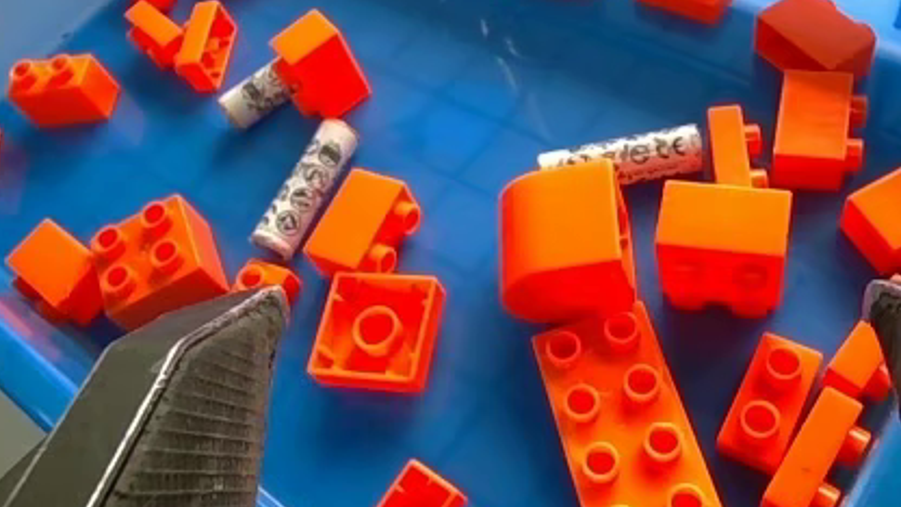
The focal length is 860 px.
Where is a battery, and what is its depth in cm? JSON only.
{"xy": [291, 215], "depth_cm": 24.7}
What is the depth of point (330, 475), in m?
0.213
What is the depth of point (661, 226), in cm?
20.0
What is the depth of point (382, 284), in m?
0.227
